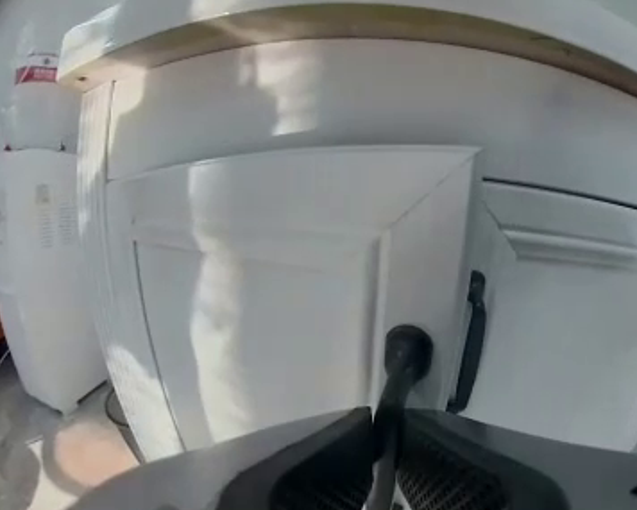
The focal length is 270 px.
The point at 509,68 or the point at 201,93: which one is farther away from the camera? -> The point at 201,93.
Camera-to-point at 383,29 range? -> Around 14.7 cm.
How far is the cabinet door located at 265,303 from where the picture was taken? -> Around 19.7 cm.
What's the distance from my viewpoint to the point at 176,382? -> Around 24.5 cm.
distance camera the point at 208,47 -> Around 17.7 cm.
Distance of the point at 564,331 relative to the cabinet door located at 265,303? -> Around 23.9 cm.
